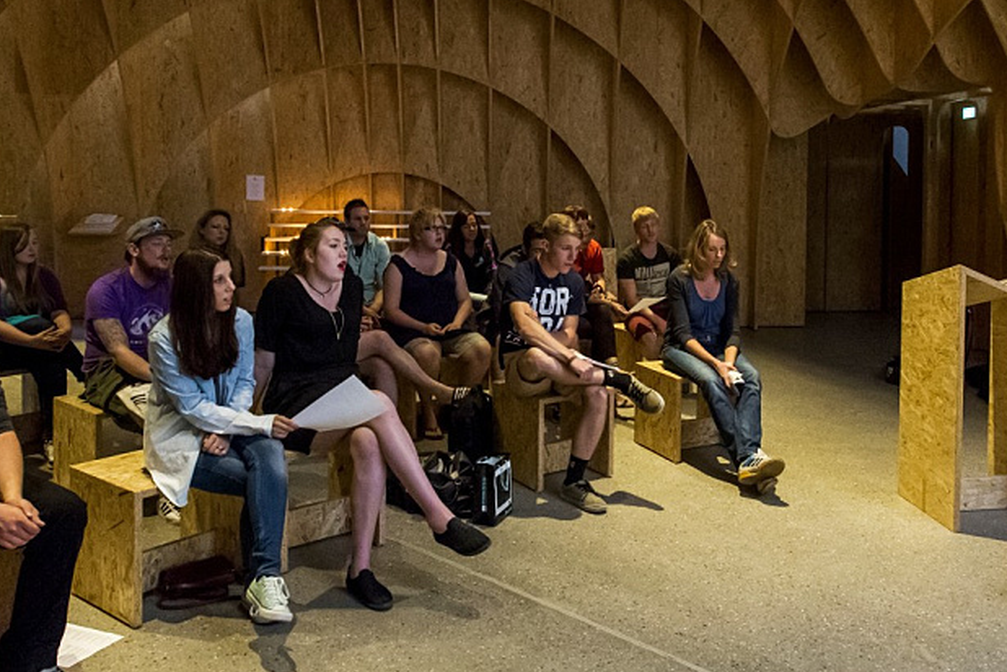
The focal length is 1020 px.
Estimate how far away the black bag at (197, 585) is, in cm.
484.8
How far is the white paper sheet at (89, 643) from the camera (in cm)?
444.9
